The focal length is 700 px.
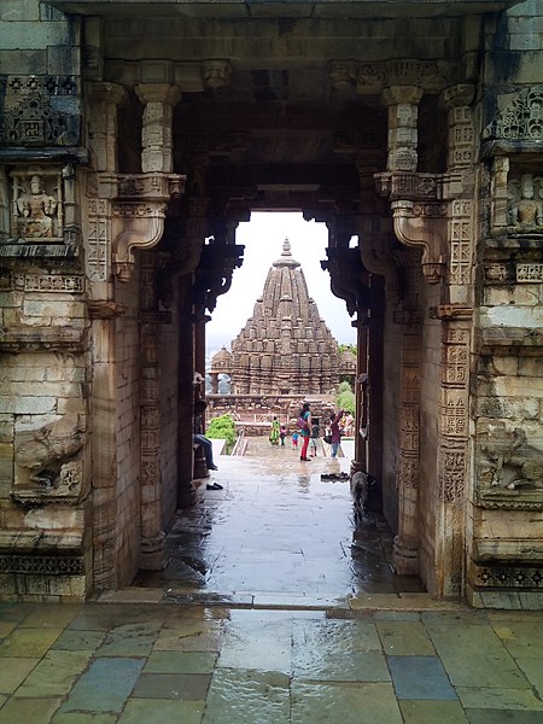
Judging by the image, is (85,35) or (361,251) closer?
(85,35)

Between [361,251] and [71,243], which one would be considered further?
[361,251]

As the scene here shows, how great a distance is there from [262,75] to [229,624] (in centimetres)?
517

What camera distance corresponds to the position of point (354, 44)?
6.09 m

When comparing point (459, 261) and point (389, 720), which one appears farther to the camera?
point (459, 261)

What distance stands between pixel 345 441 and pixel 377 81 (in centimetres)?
1623

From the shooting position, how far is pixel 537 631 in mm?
5590

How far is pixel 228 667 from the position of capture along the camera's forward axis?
4.98 m

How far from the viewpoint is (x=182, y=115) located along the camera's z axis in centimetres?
838

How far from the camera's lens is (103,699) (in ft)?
14.9

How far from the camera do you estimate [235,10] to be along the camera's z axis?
5.55 metres

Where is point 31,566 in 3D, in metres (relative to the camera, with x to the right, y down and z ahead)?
(-2.09, 1.78, 6.12)

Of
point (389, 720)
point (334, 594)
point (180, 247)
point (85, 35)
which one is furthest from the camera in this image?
point (180, 247)

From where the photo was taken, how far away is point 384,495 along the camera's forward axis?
35.7 ft

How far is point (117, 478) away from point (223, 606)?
1.62m

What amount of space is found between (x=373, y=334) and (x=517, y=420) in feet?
18.3

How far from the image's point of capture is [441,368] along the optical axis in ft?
21.3

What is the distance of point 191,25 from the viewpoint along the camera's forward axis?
605cm

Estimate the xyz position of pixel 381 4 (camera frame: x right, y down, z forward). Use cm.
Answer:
(85, -274, 538)

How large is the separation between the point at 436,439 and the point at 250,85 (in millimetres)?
4109

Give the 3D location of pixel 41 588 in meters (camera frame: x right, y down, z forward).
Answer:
(-2.00, 1.97, 6.12)

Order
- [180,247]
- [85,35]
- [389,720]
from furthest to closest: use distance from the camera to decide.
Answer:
[180,247], [85,35], [389,720]

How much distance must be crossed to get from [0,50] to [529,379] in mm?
5285
